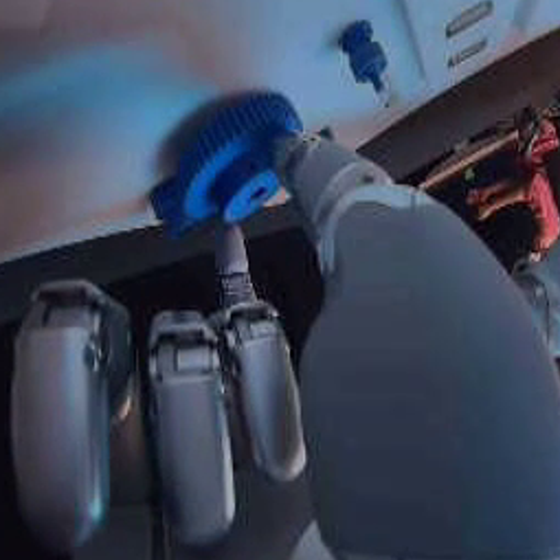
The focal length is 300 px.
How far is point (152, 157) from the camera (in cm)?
10.5
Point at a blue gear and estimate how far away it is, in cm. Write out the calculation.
Pixel: (227, 172)
Edges: (173, 230), (289, 104)
Span in the image = √((289 − 173)² + (230 − 104)²) = 171 px
True span ≈ 7.2 cm
Depth = focal length × true span ÷ span in the image = 300 × 7.2 ÷ 171 = 12.6 cm
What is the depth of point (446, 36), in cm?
10.6
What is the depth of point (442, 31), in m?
0.10
